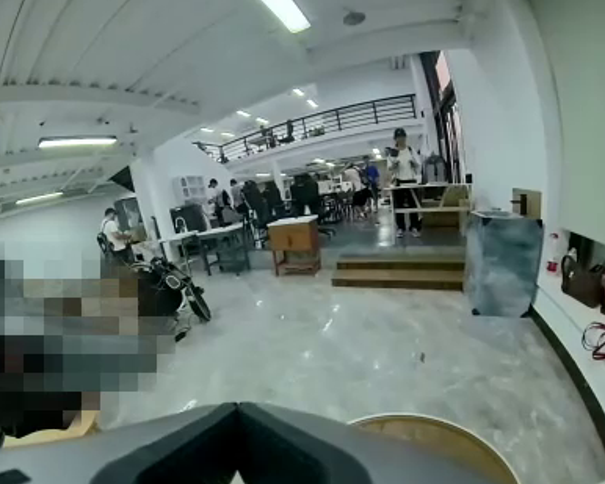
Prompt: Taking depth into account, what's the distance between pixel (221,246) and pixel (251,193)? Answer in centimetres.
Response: Approx. 104.8 cm

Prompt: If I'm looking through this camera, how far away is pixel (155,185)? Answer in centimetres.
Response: Approx. 423.6 cm

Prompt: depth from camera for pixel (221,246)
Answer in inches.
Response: Approx. 155.0 in

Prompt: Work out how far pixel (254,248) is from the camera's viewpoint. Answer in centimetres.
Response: Approx. 403.4 cm

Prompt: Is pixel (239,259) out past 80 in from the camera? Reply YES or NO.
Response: YES

